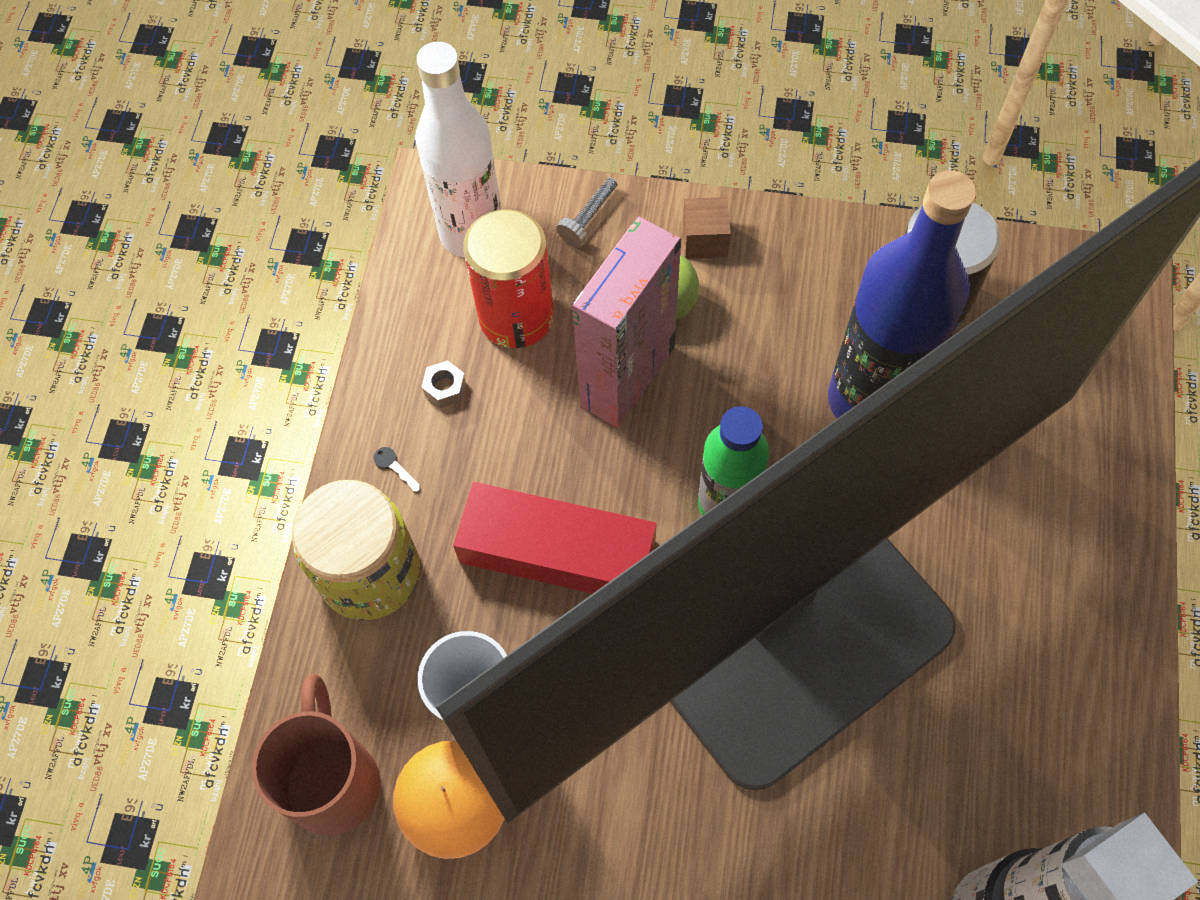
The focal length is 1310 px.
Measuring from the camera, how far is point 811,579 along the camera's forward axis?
891 millimetres

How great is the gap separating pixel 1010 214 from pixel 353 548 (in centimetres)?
141.4

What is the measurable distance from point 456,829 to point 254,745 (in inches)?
7.65

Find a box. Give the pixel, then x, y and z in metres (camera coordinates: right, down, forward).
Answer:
[627, 320], at (0.020, -0.095, 0.962)

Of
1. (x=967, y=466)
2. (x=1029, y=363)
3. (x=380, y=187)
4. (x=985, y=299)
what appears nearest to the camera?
(x=1029, y=363)

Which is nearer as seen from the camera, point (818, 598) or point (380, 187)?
point (818, 598)

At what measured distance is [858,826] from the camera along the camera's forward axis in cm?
97.0

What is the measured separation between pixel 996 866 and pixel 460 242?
0.665 m

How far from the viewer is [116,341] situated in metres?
1.970

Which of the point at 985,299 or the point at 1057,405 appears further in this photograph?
the point at 985,299

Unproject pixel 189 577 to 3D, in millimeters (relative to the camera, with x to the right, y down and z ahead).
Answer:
(-570, 177, 1816)

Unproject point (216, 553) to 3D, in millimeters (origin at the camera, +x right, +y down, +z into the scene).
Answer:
(-537, 145, 1829)

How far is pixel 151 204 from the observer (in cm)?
206.8

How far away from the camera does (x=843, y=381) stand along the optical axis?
3.448 feet

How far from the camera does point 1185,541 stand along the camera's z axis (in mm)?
1804

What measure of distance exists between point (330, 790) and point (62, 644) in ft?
3.137

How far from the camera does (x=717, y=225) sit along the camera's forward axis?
113.9 centimetres

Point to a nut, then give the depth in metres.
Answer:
(440,374), 1.119 metres

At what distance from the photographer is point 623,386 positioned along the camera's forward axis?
3.440ft
